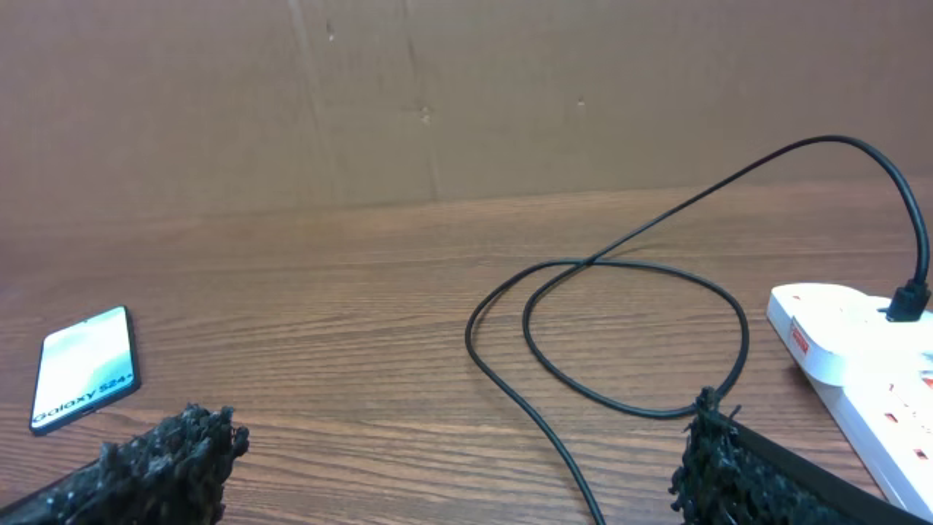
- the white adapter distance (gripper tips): 28 cm.
